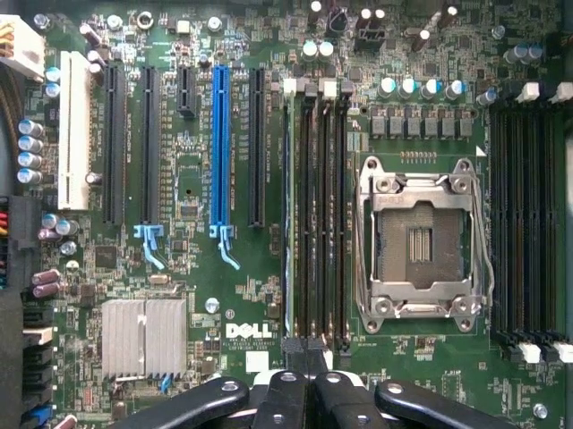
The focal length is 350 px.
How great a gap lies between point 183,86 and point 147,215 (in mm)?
77

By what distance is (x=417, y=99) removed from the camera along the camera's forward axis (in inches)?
8.38

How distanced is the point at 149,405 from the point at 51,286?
3.49 inches

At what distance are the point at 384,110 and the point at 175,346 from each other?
0.18m

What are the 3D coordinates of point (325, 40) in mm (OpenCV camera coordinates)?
(24, -108, 212)

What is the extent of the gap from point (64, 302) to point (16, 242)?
43mm

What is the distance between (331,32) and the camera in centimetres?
21.0

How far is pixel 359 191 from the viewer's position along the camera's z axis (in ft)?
0.68

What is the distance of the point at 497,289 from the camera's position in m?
0.21

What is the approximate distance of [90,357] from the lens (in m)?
0.20

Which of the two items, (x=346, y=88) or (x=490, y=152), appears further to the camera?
(x=490, y=152)

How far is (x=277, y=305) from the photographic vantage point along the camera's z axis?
208mm

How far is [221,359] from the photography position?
206 mm

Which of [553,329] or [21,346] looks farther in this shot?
[553,329]

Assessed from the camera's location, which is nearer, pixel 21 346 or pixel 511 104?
pixel 21 346

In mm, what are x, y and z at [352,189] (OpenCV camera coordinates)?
(40, -18, 210)

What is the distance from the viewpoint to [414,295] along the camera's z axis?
0.21 m

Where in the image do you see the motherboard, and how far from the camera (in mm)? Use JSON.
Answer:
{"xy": [179, 268], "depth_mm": 206}
